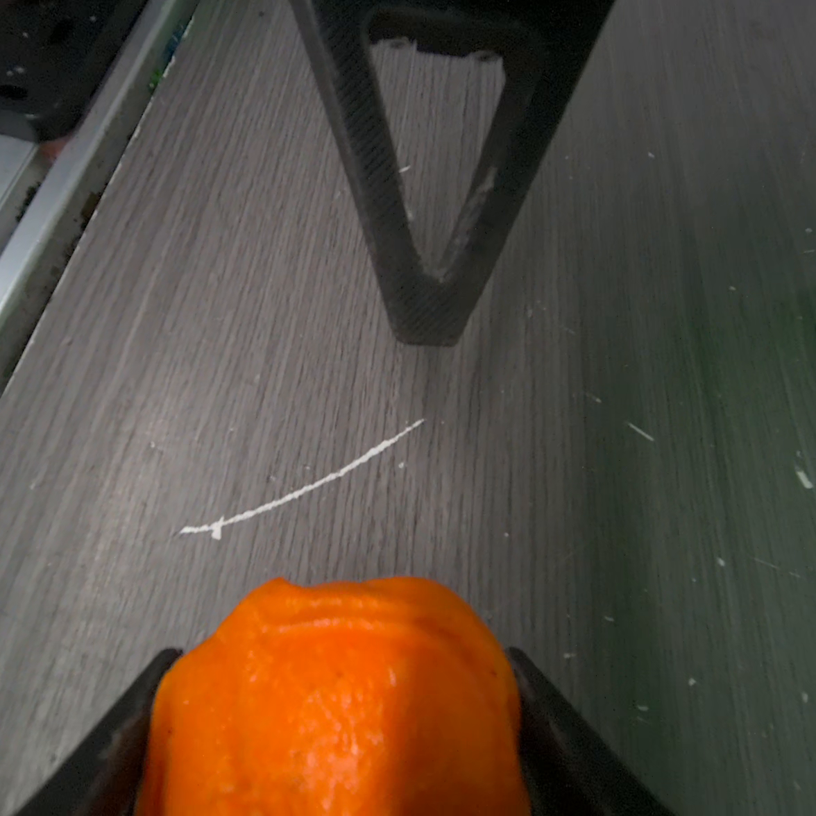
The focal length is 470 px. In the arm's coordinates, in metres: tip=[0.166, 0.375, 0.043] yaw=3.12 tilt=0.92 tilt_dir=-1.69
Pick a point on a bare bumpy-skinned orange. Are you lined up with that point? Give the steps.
Bare bumpy-skinned orange: at (346, 699)
Spot straight below the gripper: (350, 669)
Error right in the image: about -0.004 m
Error up in the image: about -0.002 m
Image right, in the arm's axes = (cos(yaw), sin(yaw)) = (cos(3.12), sin(3.12)) = (-1.000, 0.022)
Image up, in the arm's axes = (-sin(yaw), cos(yaw)) = (-0.022, -1.000)
Move = error right * image right + error up * image up = -0.004 * (-1.000, 0.022) + (-0.002) * (-0.022, -1.000) = (0.004, 0.002) m
Goal = tip + move = (0.166, 0.375) + (0.004, 0.002) = (0.170, 0.377) m
Distance to move = sqrt(0.004^2 + 0.002^2) = 0.004 m
Lined up (within 0.02 m)? 0.004 < 0.02, so yes
